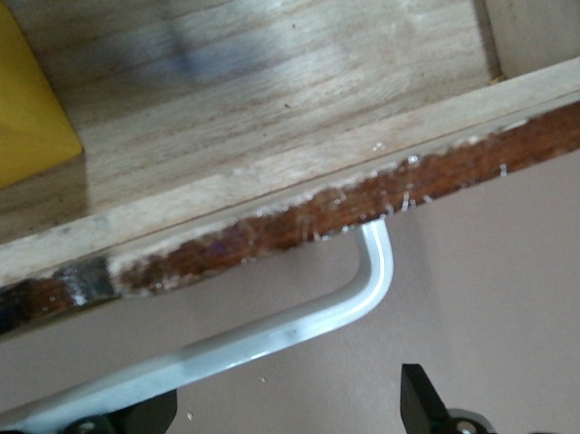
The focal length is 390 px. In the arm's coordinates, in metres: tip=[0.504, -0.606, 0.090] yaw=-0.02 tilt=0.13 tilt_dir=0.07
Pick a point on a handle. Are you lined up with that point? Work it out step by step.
Handle: at (220, 353)
Going straight down, the gripper lands at: (278, 319)
Error right in the picture ≈ -0.024 m
Error up in the picture ≈ 0.031 m (measured parallel to the ground, though from here the point appears below the landing spot)
Picture right, in the arm's axes = (cos(yaw), sin(yaw)) = (cos(-0.02), sin(-0.02)) = (1.000, -0.020)
Picture up, in the arm's axes = (-sin(yaw), cos(yaw)) = (0.020, 1.000)
Move = error right × picture right + error up × picture up = -0.024 × (1.000, -0.020) + 0.031 × (0.020, 1.000) = (-0.023, 0.031) m
Target = tip + move = (0.504, -0.606) + (-0.023, 0.031) = (0.481, -0.575) m
Distance to move = √((-0.023)² + 0.031²) = 0.039 m
Lined up (within 0.02 m)? 0.039 ≥ 0.02, so no
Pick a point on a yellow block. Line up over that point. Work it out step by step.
Yellow block: at (35, 138)
Going straight down, the gripper lands at: (278, 319)
Error right in the picture ≈ -0.094 m
Error up in the picture ≈ 0.103 m
Picture right, in the arm's axes = (cos(yaw), sin(yaw)) = (cos(-0.02), sin(-0.02)) = (1.000, -0.020)
Picture up, in the arm's axes = (-sin(yaw), cos(yaw)) = (0.020, 1.000)
Move = error right × picture right + error up × picture up = -0.094 × (1.000, -0.020) + 0.103 × (0.020, 1.000) = (-0.092, 0.105) m
Target = tip + move = (0.504, -0.606) + (-0.092, 0.105) = (0.412, -0.501) m
Distance to move = √((-0.092)² + 0.105²) = 0.140 m
Lined up before moving (within 0.02 m)? 0.140 ≥ 0.02, so no
